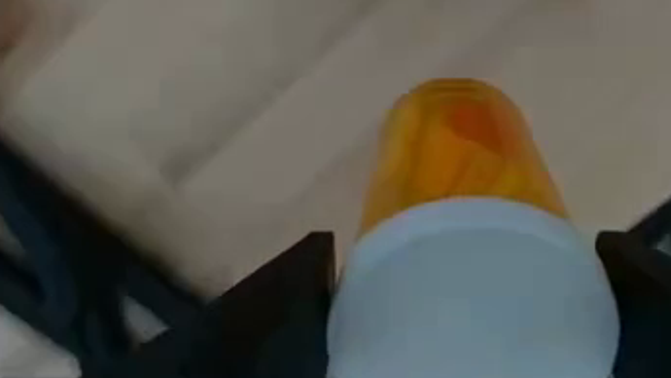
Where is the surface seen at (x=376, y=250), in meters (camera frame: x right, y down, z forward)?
(0.006, 0.009, 0.091)

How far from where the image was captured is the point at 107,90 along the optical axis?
336 millimetres

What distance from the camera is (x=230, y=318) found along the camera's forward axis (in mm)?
74

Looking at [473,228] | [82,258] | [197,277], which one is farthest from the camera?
[197,277]

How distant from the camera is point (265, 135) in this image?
1.124 ft

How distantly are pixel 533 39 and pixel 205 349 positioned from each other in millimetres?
286

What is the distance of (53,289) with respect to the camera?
1.076 feet

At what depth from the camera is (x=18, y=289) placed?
0.374 metres

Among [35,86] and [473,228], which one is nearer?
[473,228]

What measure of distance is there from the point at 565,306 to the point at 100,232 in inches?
12.43

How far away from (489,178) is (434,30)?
0.228 m

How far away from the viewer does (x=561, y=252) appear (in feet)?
0.281

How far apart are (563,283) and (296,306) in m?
0.038

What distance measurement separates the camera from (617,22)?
306mm

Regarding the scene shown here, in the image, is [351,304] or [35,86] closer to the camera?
[351,304]

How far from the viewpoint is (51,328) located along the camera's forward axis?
1.270 feet

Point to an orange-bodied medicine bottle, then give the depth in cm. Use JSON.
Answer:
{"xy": [456, 265], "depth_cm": 8.9}

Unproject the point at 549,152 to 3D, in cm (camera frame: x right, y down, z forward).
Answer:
(12.0, -2.0, 34.0)
